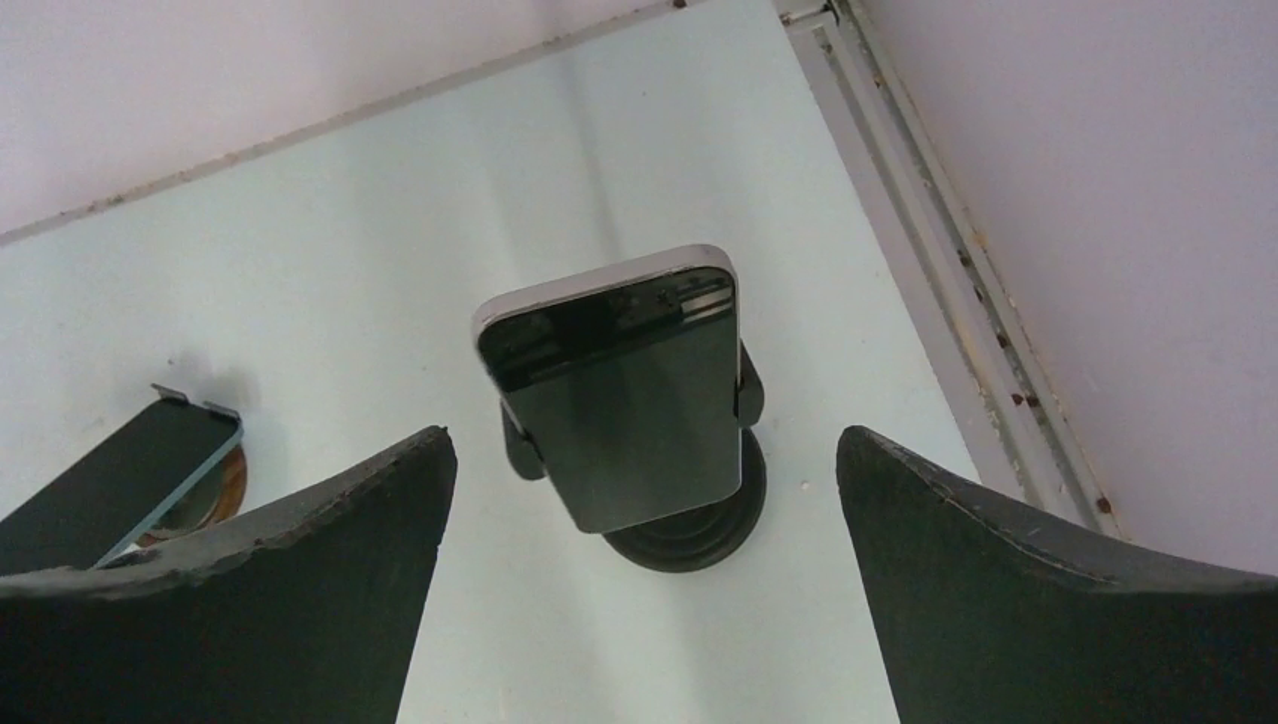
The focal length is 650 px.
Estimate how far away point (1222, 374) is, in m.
0.290
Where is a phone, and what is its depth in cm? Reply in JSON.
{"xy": [609, 343], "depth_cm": 17.8}
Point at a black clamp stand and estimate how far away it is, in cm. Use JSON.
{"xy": [684, 542], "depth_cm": 39.1}
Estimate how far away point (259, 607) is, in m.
0.077
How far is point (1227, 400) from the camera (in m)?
0.292
